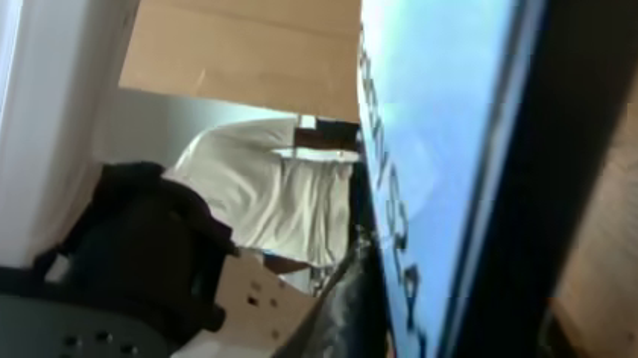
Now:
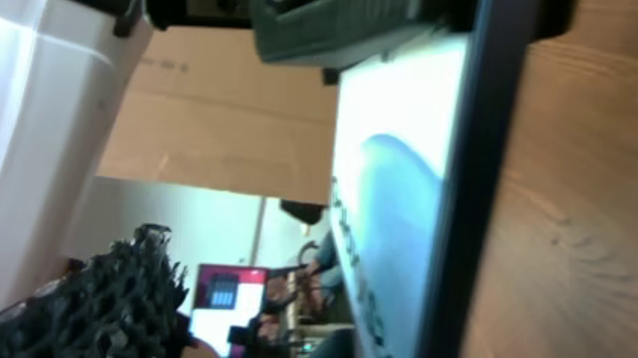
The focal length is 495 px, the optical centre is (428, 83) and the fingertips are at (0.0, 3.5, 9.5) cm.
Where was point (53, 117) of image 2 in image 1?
[62, 6]
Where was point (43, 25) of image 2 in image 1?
out of view
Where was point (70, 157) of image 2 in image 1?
[89, 48]
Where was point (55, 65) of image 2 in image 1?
out of view
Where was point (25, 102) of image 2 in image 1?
out of view
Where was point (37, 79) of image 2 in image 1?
out of view
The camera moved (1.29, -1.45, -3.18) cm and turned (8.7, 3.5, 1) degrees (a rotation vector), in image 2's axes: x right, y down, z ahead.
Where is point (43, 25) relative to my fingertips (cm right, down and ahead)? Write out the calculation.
In image 1: out of view, so can't triangulate
Depth by eye ~ 18.1 cm
Right of the camera ~ -14.3 cm
Down from the camera ~ -2.2 cm
From the fingertips = (right, down, depth) - fingertips = (-14.3, -2.2, 18.1) - (0.0, 3.5, 9.5) = (-14.3, -5.7, 8.6) cm
Between the fingers? no
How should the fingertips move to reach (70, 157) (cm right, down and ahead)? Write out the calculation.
In image 1: (89, 48)
Lens distortion: small
Without the rotation = (89, 48) rotated by (-8.7, -3.5, -1) degrees = (42, 130)
Disparity in x = 42 - 70 = -28 px
Pixels from centre = 42 - 428 = -386 px
Depth = (focal length * move right - pixels from centre * move ahead) / disparity = (495 * 1.29 - (-386) * (-3.18)) / (-28) = (638.55 - 1227.48) / (-28) = -588.93 / (-28) = 21.0 cm
Right of the camera ~ -15.4 cm
Down from the camera ~ 3.2 cm
From the fingertips = (right, down, depth) - fingertips = (-15.4, 3.2, 21.0) - (0.0, 3.5, 9.5) = (-15.4, -0.3, 11.5) cm
Between the fingers? no
